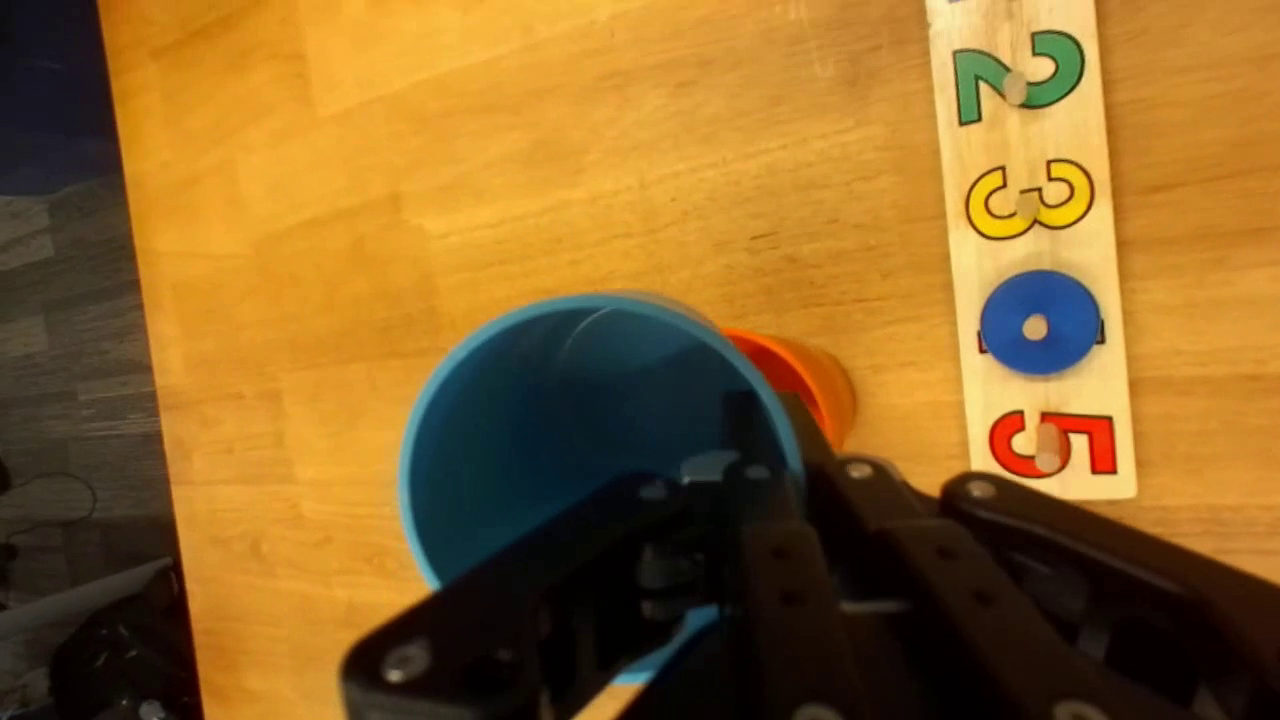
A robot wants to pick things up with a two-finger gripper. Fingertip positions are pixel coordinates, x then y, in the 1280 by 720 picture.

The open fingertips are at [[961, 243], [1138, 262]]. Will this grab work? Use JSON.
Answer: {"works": false, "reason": "slips"}

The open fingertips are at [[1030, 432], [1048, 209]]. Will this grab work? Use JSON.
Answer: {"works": true}

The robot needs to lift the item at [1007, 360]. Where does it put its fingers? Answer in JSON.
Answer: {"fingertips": [[951, 340], [1135, 302]]}

